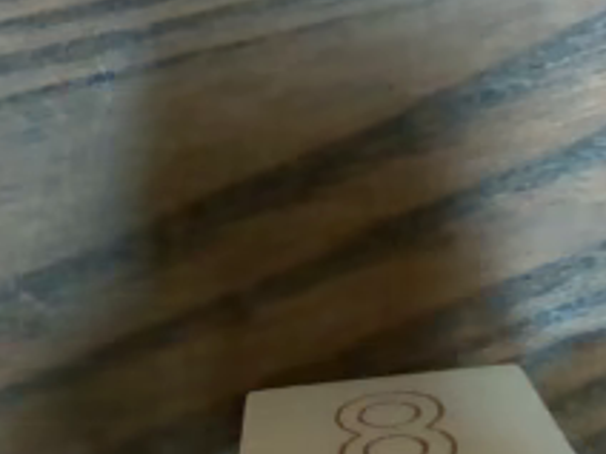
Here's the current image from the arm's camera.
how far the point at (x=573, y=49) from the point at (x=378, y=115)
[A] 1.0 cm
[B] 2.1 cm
B
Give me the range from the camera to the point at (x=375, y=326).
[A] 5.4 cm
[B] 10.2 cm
B
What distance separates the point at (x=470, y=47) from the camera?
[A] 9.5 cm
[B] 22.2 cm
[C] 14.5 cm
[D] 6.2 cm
A
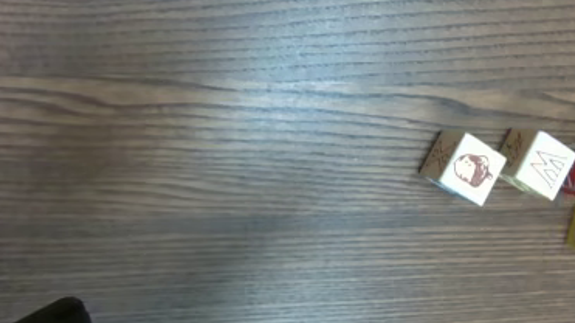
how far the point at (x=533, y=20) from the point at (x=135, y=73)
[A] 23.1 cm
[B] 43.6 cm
A
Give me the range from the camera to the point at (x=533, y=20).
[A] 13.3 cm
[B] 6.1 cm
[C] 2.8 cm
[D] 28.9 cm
D
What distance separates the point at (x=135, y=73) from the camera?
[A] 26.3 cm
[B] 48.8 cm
A
